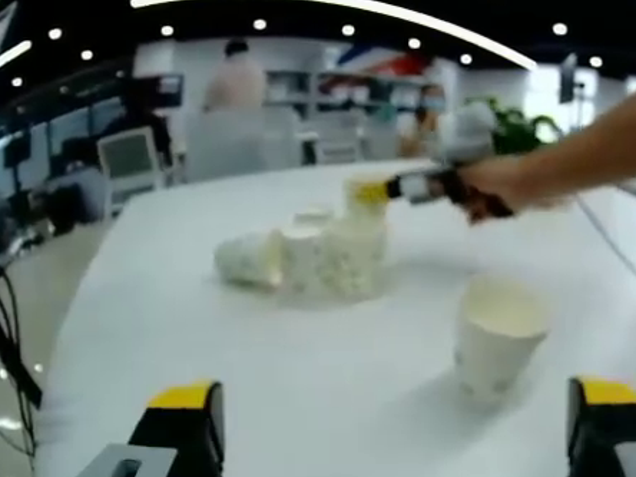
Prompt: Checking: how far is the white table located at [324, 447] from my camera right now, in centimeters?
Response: About 18.3 cm

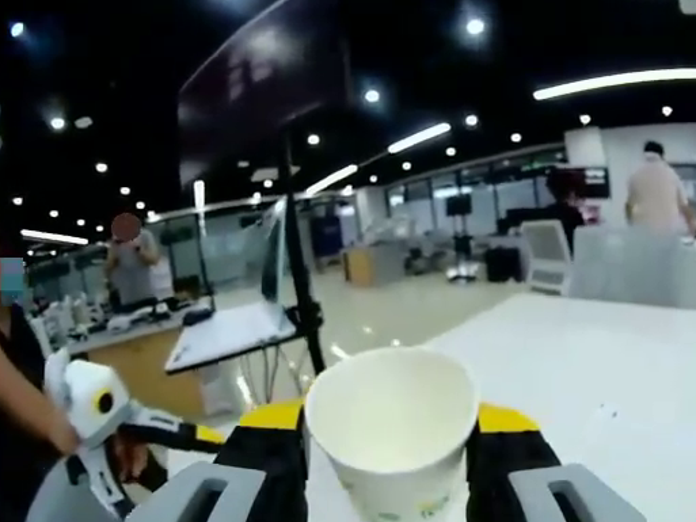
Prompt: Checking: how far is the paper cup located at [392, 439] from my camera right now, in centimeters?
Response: About 8.5 cm

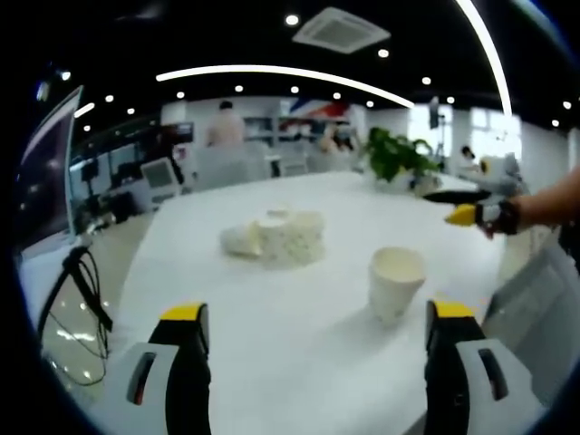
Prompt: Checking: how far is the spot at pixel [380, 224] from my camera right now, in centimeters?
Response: About 53.0 cm

